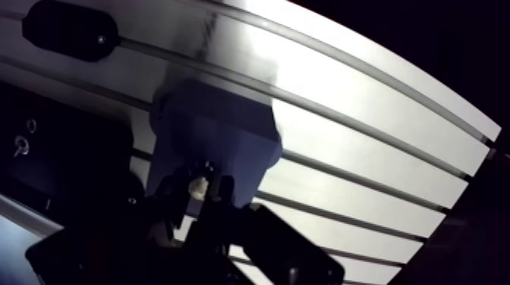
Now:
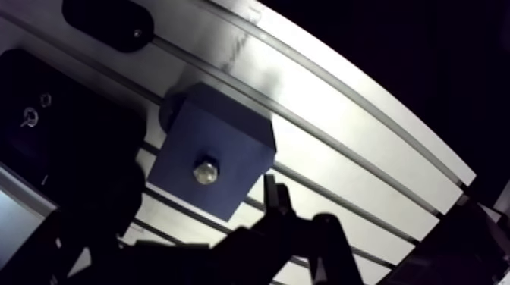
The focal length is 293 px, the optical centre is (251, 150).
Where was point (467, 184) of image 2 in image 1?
[493, 139]
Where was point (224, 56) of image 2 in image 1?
[195, 43]
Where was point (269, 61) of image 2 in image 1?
[246, 39]
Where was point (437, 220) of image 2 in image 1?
[466, 184]
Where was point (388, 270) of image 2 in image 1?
[421, 244]
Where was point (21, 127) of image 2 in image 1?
[15, 157]
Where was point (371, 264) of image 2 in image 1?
[400, 240]
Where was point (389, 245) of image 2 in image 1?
[418, 218]
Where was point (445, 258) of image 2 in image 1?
[480, 214]
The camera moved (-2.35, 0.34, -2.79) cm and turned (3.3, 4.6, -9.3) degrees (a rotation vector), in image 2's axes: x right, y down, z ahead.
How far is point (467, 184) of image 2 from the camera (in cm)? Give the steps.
Same point in image 1: (493, 139)
Lens distortion: too large to triangulate
Estimated depth ≈ 30.0 cm
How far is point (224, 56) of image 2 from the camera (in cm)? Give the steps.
Same point in image 1: (195, 43)
Lens distortion: too large to triangulate
Estimated depth ≈ 24.6 cm
